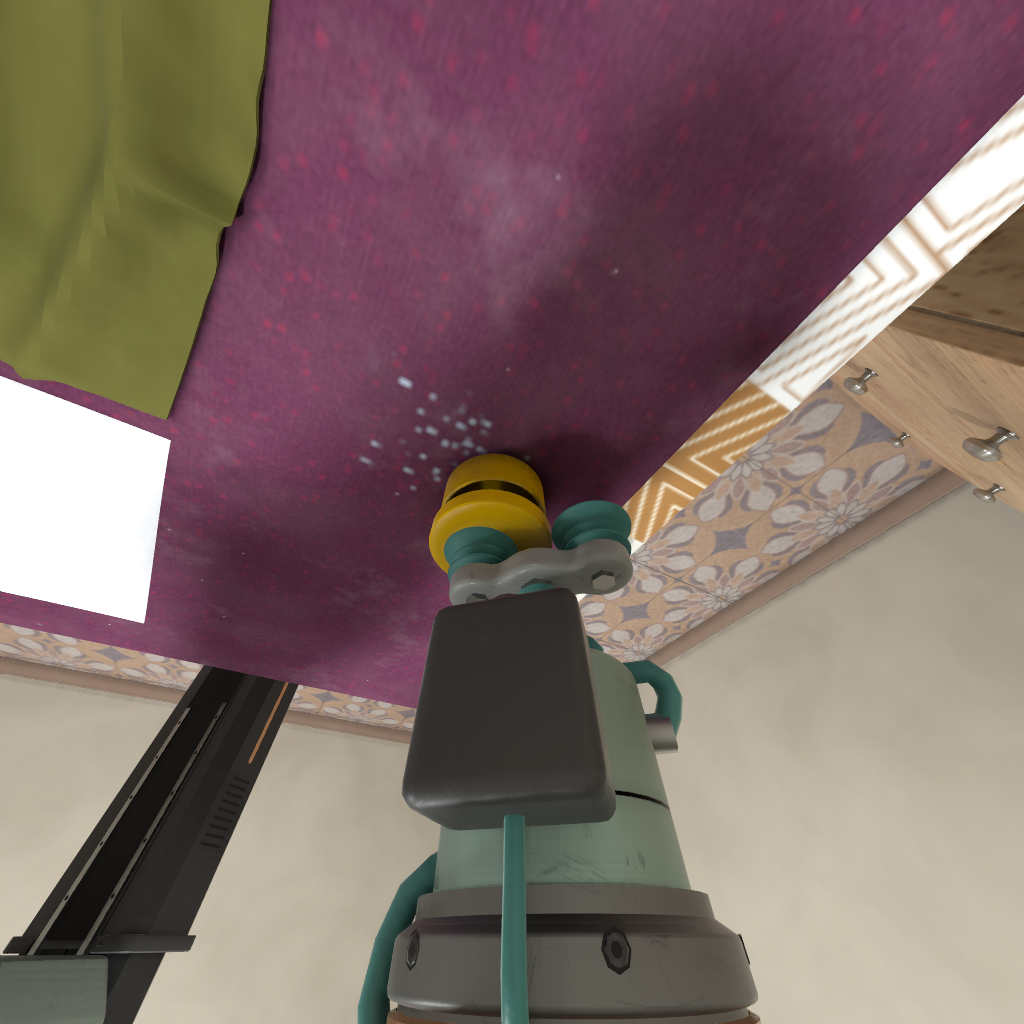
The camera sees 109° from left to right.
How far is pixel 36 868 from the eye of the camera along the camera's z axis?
1.439 meters

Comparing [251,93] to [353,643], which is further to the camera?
[353,643]

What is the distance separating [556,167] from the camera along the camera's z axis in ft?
0.356

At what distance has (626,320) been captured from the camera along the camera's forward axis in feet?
0.444

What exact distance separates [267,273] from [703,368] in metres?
0.166

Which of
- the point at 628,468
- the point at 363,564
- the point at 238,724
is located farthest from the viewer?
the point at 238,724

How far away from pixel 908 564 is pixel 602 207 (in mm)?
1540

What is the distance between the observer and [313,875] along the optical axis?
5.865 ft

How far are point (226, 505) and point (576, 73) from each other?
22.5 centimetres

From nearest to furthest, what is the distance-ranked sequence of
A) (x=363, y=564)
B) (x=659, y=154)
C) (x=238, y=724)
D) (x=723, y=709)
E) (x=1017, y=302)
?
(x=659, y=154) < (x=363, y=564) < (x=1017, y=302) < (x=238, y=724) < (x=723, y=709)

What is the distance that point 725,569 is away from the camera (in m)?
1.382

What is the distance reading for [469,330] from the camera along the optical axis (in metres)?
0.137

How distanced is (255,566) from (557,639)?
0.750 ft

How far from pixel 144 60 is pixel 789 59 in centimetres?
16.3

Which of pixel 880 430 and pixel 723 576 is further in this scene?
pixel 723 576

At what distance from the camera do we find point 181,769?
0.646 meters

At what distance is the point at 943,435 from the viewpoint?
59.5cm

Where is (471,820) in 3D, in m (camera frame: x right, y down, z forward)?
(-0.007, 0.050, 0.059)

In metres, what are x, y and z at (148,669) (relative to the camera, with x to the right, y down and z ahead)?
(-1.873, 0.811, 1.855)

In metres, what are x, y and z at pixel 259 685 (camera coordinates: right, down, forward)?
(-0.527, 0.362, 0.751)

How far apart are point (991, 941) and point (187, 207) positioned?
161.2 centimetres

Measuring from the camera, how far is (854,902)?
0.933 meters

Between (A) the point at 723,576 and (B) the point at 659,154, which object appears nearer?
(B) the point at 659,154
